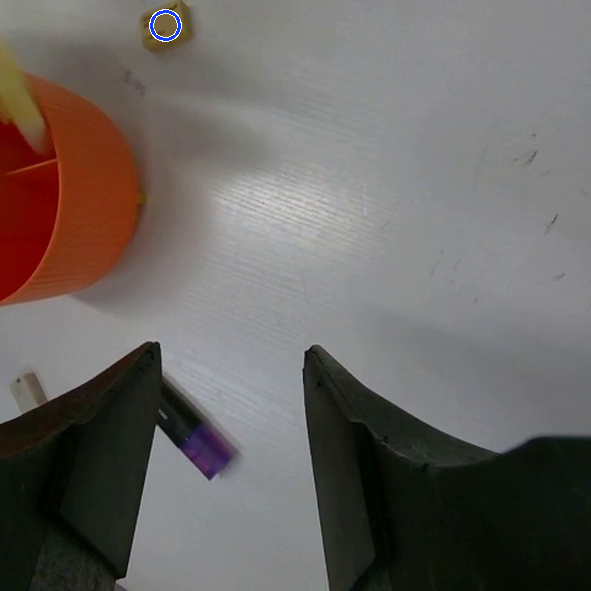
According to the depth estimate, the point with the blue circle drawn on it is 31.7 cm from the camera.
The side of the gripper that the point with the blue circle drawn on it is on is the left.
